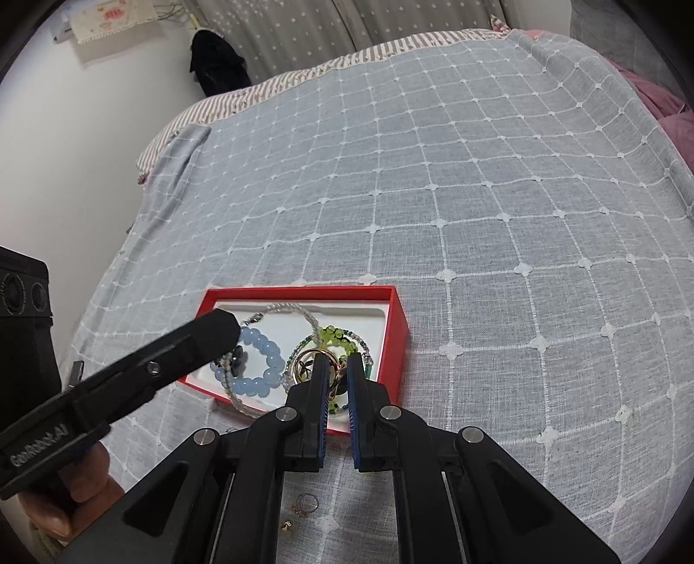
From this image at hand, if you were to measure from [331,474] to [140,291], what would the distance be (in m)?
0.51

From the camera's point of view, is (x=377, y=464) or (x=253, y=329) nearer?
(x=377, y=464)

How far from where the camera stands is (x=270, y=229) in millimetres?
364

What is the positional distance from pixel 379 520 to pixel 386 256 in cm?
22.9

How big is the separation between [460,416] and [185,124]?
3.710 feet

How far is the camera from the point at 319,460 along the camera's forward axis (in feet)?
0.21

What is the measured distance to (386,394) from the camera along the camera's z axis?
0.09 meters

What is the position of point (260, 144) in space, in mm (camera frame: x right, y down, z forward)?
(-220, -413, 637)

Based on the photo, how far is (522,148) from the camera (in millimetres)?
289

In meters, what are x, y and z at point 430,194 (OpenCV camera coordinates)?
(0.110, -0.119, 0.294)

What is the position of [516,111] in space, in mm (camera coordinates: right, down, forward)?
(333, -340, 329)

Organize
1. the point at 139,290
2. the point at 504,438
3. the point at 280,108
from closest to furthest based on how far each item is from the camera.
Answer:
the point at 504,438
the point at 139,290
the point at 280,108

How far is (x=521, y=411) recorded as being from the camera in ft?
0.44

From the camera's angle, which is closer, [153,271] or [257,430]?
[257,430]

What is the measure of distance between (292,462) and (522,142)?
0.48 m

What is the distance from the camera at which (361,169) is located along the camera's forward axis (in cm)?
38.0

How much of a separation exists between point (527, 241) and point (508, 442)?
180mm

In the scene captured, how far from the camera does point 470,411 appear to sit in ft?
0.49

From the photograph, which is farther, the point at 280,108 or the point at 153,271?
the point at 280,108

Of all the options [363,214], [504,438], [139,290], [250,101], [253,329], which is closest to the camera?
[504,438]

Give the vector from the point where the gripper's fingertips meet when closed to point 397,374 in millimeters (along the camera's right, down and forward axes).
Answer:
(38, 19, 42)

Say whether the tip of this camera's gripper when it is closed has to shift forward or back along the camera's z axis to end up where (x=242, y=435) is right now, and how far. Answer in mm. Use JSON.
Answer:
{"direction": "back", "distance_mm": 61}

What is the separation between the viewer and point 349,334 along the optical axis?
176 mm

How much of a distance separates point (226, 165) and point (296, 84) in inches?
13.04

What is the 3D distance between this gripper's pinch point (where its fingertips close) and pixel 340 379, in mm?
11

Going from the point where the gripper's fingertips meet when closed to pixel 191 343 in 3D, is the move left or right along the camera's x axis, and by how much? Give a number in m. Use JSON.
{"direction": "left", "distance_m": 0.051}

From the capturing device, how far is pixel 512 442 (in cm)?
12.4
